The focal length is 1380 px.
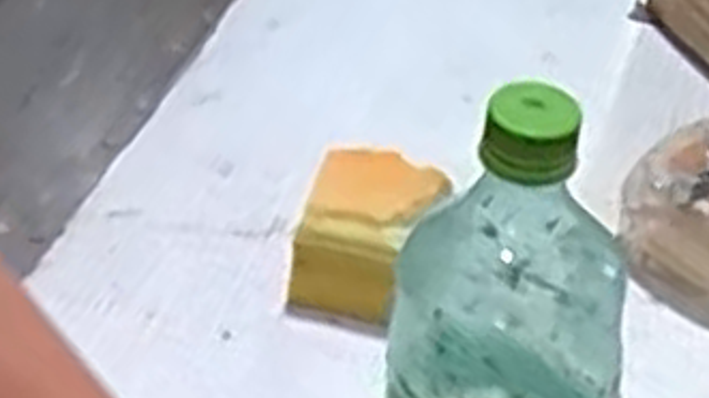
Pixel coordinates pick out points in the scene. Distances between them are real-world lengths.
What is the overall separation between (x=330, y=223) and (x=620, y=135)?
27.3 cm

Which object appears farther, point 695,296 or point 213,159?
point 213,159

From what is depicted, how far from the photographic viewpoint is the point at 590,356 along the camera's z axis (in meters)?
0.472

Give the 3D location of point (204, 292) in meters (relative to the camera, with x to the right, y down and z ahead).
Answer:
(-0.070, 0.044, 0.662)

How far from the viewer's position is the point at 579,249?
488 millimetres

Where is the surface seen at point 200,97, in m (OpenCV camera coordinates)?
(-0.084, -0.056, 0.777)

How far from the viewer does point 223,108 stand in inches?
30.41

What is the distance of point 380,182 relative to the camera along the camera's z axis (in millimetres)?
633

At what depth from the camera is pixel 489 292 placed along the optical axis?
1.700 feet

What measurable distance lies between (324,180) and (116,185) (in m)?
0.131

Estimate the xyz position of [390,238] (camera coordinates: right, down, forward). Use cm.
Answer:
(1.6, 1.7, 61.2)

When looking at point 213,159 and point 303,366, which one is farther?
point 213,159

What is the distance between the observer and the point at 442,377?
0.459 metres

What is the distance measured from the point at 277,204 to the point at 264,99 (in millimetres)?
87

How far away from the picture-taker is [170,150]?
745 millimetres

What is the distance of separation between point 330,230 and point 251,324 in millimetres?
63

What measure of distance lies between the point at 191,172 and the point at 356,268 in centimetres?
15.6

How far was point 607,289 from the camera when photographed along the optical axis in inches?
18.93

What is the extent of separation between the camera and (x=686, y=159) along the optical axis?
653mm

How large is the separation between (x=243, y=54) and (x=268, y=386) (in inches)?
9.97
